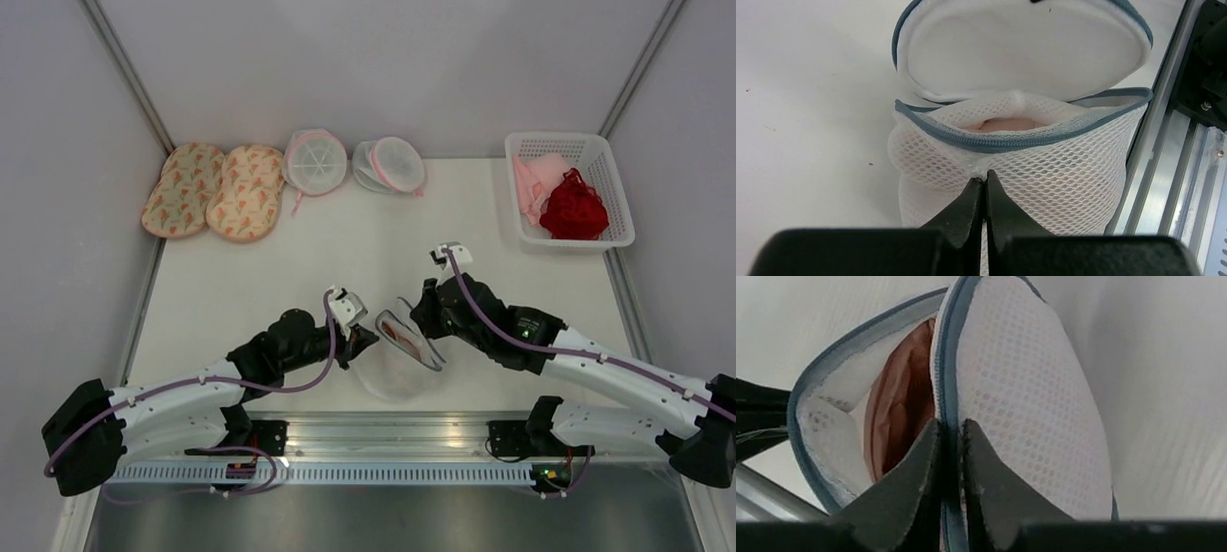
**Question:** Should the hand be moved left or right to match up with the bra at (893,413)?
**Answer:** Left.

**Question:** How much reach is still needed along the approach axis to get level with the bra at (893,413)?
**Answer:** 3.6 cm.

